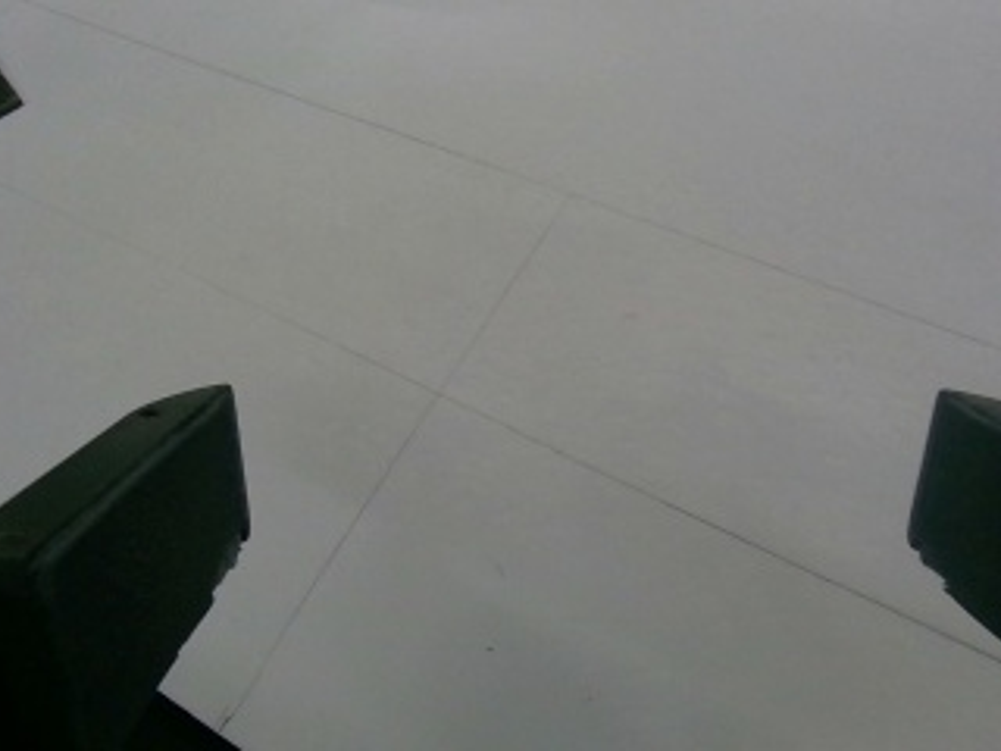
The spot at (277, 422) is 0.0 cm above the work surface.
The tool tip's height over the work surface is 8.9 cm.
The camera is 19.2 cm above the work surface.
